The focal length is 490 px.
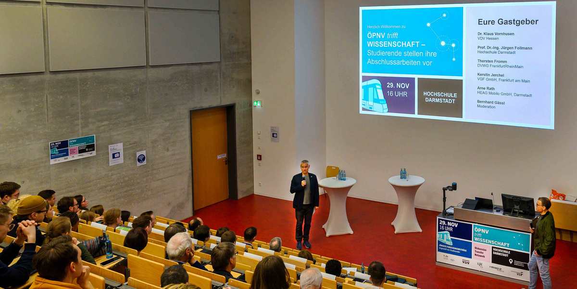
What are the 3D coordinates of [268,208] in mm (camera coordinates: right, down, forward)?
(-440, 1372, 10648)

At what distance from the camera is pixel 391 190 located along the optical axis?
10.7 metres

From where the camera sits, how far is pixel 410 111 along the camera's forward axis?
10164 millimetres

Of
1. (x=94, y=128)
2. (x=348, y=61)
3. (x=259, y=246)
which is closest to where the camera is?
(x=259, y=246)

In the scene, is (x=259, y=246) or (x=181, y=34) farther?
(x=181, y=34)

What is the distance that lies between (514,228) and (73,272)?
585 centimetres

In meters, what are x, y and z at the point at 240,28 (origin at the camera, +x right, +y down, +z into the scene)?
(-1.05, -2.55, 10.89)

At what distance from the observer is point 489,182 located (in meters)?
9.52

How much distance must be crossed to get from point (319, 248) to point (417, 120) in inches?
141

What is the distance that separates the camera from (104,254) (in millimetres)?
4902

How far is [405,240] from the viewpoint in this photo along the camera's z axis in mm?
8719

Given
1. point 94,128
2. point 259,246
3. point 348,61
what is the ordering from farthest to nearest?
1. point 348,61
2. point 94,128
3. point 259,246

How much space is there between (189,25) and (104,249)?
576 centimetres

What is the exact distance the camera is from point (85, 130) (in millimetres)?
7922

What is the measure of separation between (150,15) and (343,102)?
4.56 metres

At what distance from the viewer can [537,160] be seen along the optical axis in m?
8.98

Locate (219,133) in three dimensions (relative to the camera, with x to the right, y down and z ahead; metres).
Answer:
(-1.52, -0.25, 10.87)

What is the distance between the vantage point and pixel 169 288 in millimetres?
2895

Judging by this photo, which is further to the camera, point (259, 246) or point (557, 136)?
point (557, 136)

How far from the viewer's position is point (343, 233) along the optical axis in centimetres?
903

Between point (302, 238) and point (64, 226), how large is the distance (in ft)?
15.7

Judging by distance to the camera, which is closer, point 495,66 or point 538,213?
point 538,213

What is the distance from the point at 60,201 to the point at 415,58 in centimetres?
698
